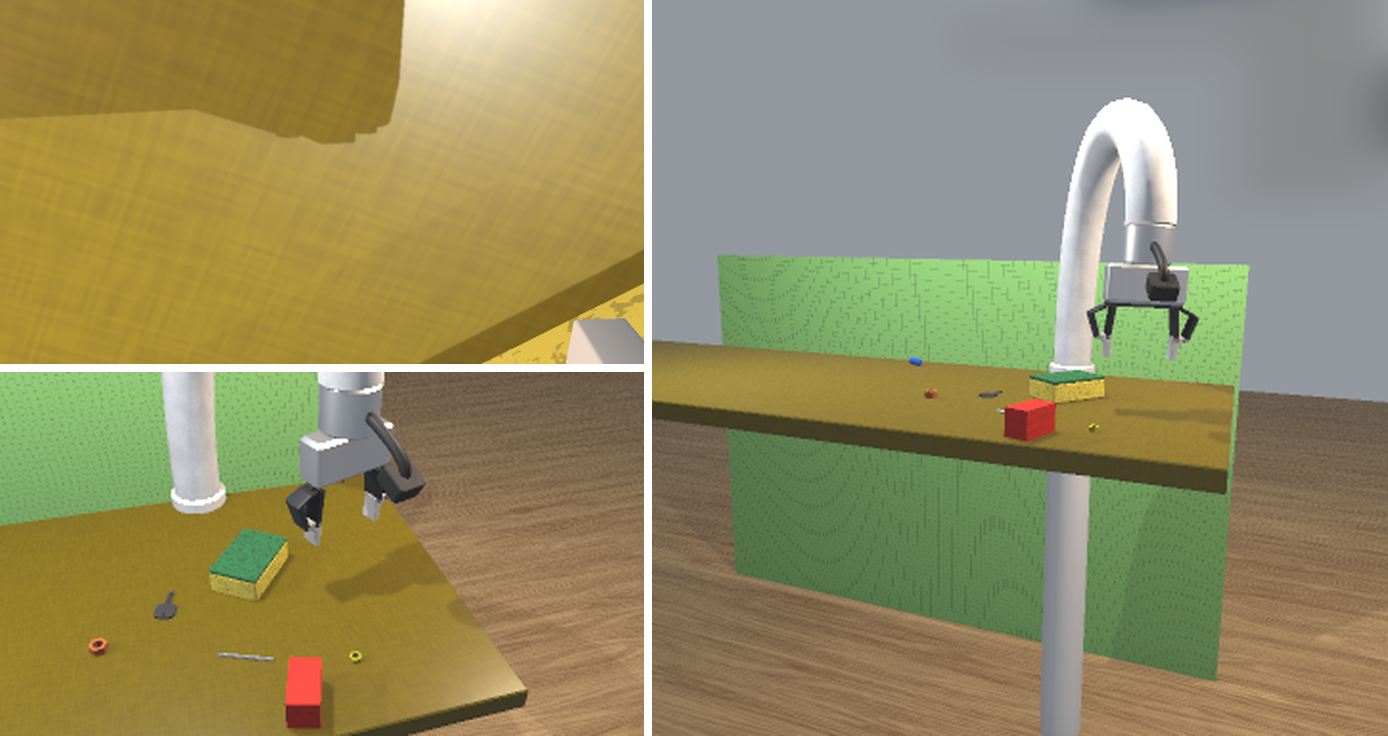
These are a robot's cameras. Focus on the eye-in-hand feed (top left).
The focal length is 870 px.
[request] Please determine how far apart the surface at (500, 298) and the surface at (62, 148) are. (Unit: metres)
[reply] around 0.11 metres
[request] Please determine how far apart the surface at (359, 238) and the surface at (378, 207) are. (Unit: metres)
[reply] around 0.01 metres
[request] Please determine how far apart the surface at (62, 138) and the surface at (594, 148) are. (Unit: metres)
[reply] around 0.12 metres
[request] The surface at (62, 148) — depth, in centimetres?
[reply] around 19 centimetres
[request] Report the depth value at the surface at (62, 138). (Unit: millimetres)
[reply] around 188 millimetres
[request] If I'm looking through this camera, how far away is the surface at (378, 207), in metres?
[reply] around 0.21 metres
